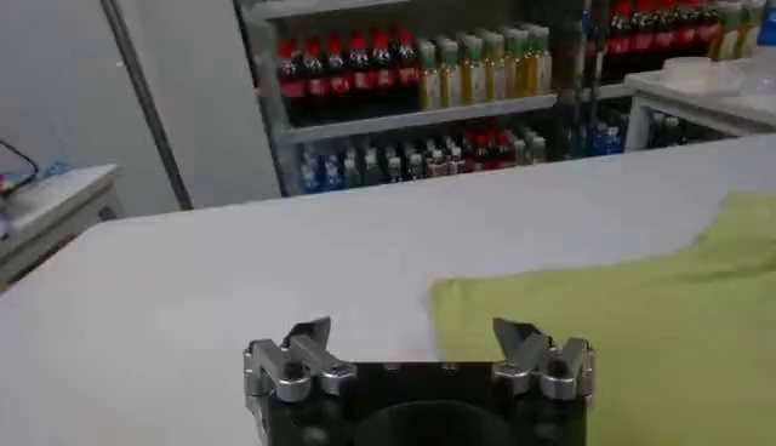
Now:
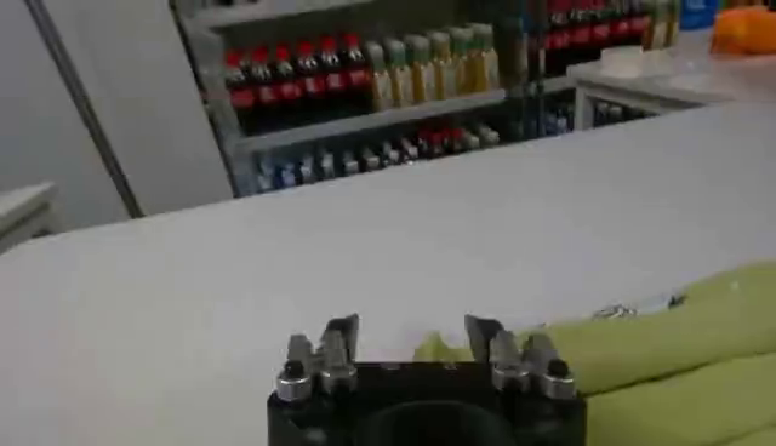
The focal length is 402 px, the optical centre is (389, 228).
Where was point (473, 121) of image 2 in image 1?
[520, 125]
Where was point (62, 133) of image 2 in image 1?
[120, 113]
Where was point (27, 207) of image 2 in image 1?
[94, 186]
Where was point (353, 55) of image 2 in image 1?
[404, 51]
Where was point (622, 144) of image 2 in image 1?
[686, 168]
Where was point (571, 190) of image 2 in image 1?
[631, 215]
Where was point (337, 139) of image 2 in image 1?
[382, 135]
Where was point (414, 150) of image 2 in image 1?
[457, 151]
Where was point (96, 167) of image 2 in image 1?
[148, 146]
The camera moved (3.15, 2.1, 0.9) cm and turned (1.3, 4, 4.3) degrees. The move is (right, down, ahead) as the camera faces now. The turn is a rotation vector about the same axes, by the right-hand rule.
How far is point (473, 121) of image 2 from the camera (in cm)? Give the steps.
Same point in image 1: (520, 125)
Lens distortion: small
With the camera's turn undone = (520, 125) rotated by (-1.3, -4, -4.3) degrees = (481, 128)
Parallax in x = 481 - 473 = 8 px, too small to triangulate
Estimated depth ≈ 154.1 cm
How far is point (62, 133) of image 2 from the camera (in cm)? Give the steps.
Same point in image 1: (120, 113)
Lens distortion: small
With the camera's turn undone = (120, 113) rotated by (-1.3, -4, -4.3) degrees = (71, 140)
Parallax in x = 71 - 62 = 9 px, too small to triangulate
Estimated depth ≈ 168.8 cm
